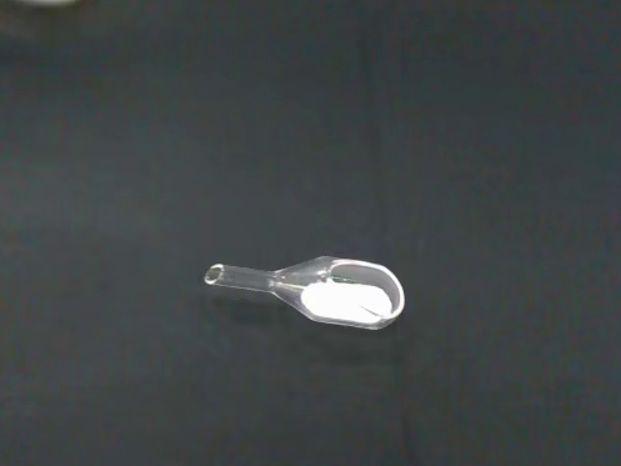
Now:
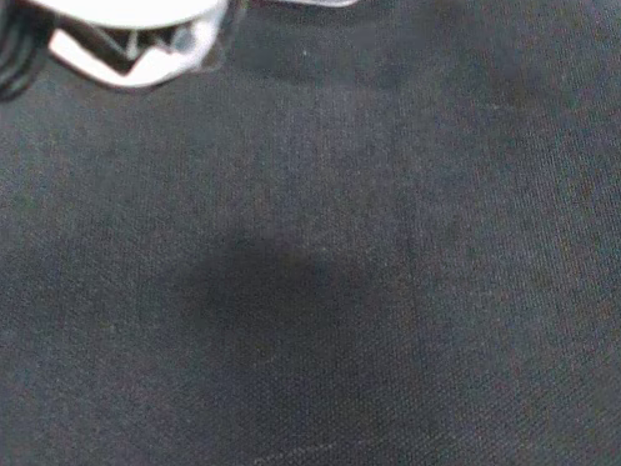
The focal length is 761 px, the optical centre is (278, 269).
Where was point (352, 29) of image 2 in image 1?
[385, 334]
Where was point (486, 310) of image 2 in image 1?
[444, 458]
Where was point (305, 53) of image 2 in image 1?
[367, 346]
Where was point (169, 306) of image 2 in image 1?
[327, 458]
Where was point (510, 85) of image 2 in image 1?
[450, 360]
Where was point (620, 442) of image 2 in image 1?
out of view
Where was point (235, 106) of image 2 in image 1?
[342, 372]
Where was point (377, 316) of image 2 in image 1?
[404, 461]
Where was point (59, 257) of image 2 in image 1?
[284, 439]
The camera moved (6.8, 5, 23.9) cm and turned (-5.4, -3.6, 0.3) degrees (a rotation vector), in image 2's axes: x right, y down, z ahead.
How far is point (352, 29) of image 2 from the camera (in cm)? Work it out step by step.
In image 1: (385, 334)
Lens distortion: small
With the camera's turn undone = (385, 334) rotated by (5.4, 3.6, -0.3) degrees = (434, 262)
Disparity in y = 262 − 29 = 233 px
Pixels from centre = 262 − 269 = -7 px
Depth = (focal length × move down − pixels from centre × move ahead) ÷ disparity = (761 × 5 − (-7) × 23.9) ÷ 233 = (3805 − (-167.3)) ÷ 233 = 3972.3 ÷ 233 = 17.0 cm
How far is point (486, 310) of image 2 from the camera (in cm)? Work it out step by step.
In image 1: (444, 458)
Lens distortion: small
With the camera's turn undone = (444, 458) rotated by (5.4, 3.6, -0.3) degrees = (492, 385)
Disparity in y = 385 − 310 = 75 px
Pixels from centre = 385 − 269 = 116 px
Depth = (focal length × move down − pixels from centre × move ahead) ÷ disparity = (761 × 5 − 116 × 23.9) ÷ 75 = (3805 − 2772.4) ÷ 75 = 1032.6 ÷ 75 = 13.8 cm
